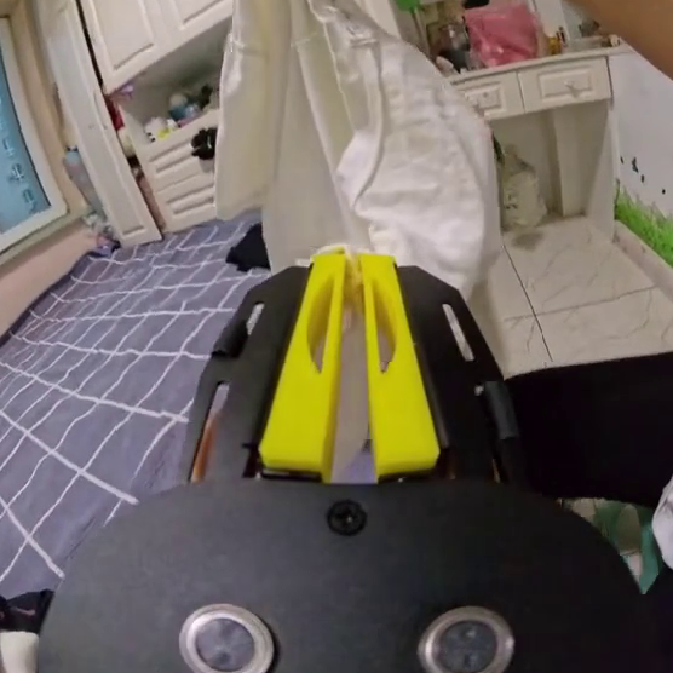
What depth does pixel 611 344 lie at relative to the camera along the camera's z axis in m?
1.270

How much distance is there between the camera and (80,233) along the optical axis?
2272mm

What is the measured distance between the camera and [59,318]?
5.688 ft

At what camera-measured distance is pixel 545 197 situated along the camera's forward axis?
7.190ft

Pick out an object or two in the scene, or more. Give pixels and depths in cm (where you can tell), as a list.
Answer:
- white short sleeve [338,101]
- bed [72,403]: 98.8 cm

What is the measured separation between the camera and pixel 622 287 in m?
1.452

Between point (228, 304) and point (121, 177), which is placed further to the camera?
point (121, 177)

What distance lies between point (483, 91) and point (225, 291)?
1.554 metres

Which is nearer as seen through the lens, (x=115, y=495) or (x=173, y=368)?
(x=115, y=495)

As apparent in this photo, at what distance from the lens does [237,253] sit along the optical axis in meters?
1.540

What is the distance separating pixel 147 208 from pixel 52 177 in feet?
3.623

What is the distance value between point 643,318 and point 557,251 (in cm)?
81.4

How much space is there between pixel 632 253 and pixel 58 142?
4263 mm

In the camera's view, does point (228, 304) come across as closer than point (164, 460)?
No

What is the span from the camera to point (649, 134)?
0.960 meters

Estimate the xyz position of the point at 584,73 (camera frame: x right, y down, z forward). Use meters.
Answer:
(1.272, -1.245, 1.065)

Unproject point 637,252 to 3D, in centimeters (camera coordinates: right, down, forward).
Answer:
(174.4, -37.8, 145.6)

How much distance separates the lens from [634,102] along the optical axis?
95.4 centimetres
